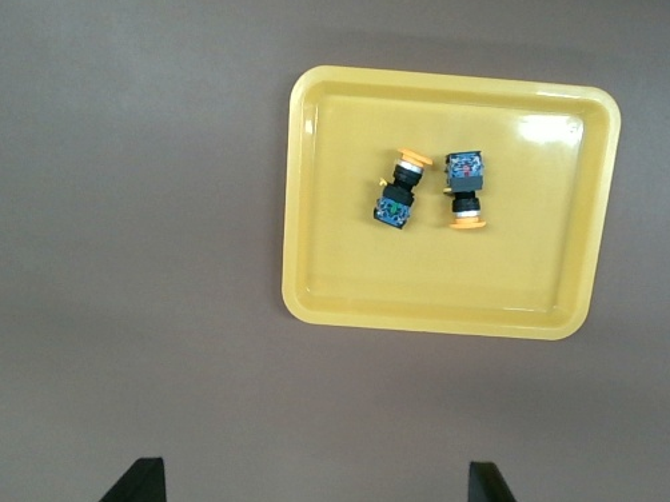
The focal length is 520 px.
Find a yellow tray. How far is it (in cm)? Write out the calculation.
Location: (514, 277)
Edges: (287, 192), (603, 215)
Span in the image = sqrt((603 - 287)^2 + (215 - 192)^2) = 317 px
Physical span ≈ 33.0 cm
Depth = focal length * physical span / span in the image = 520 * 33.0 / 317 = 54.1 cm
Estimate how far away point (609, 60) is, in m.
0.53
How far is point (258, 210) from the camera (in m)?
0.56
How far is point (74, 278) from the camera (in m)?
0.58
